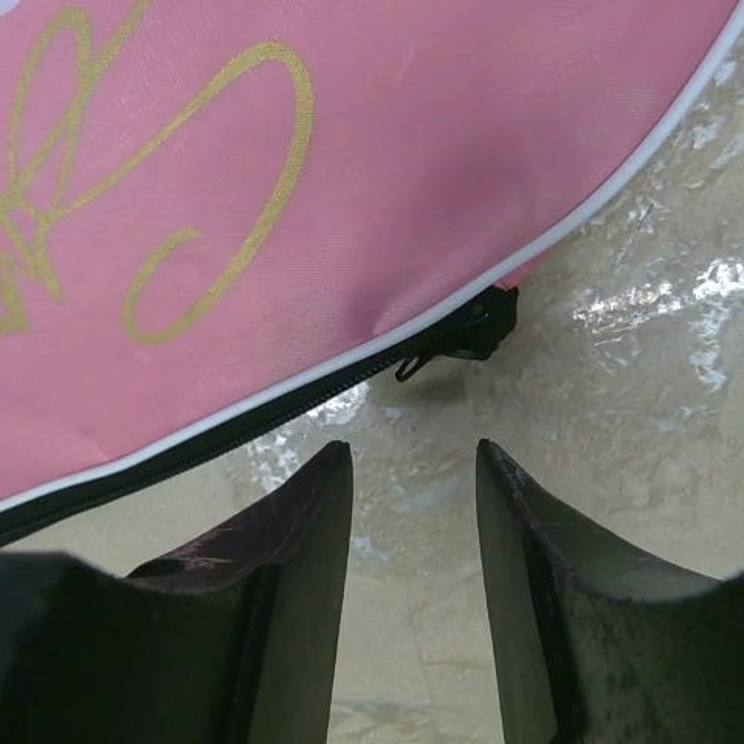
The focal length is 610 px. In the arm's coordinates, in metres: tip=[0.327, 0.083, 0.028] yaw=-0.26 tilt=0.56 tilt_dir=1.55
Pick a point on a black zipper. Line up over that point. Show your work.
Black zipper: at (470, 334)
Spot straight below the gripper: (424, 424)
Offset right in the picture ≈ 0.013 m
Offset up in the picture ≈ 0.029 m
Picture right, in the arm's axes = (cos(yaw), sin(yaw)) = (cos(-0.26), sin(-0.26)) = (0.966, -0.257)
Picture up, in the arm's axes = (-sin(yaw), cos(yaw)) = (0.257, 0.966)
Move = offset right × picture right + offset up × picture up = 0.013 × (0.966, -0.257) + 0.029 × (0.257, 0.966) = (0.020, 0.025) m
Goal = tip + move = (0.327, 0.083) + (0.020, 0.025) = (0.347, 0.108) m
Length of the move = √(0.020² + 0.025²) = 0.032 m
Lined up already (within 0.02 m)? 0.032 ≥ 0.02, so no
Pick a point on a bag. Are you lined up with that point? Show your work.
Bag: at (200, 213)
Spot straight below the gripper: (424, 424)
Offset right in the picture ≈ -0.045 m
Offset up in the picture ≈ 0.057 m
Picture right, in the arm's axes = (cos(yaw), sin(yaw)) = (cos(-0.26), sin(-0.26)) = (0.966, -0.257)
Picture up, in the arm's axes = (-sin(yaw), cos(yaw)) = (0.257, 0.966)
Move = offset right × picture right + offset up × picture up = -0.045 × (0.966, -0.257) + 0.057 × (0.257, 0.966) = (-0.029, 0.067) m
Goal = tip + move = (0.327, 0.083) + (-0.029, 0.067) = (0.298, 0.150) m
Length of the move = √((-0.029)² + 0.067²) = 0.073 m
Lined up (within 0.02 m)? 0.073 ≥ 0.02, so no
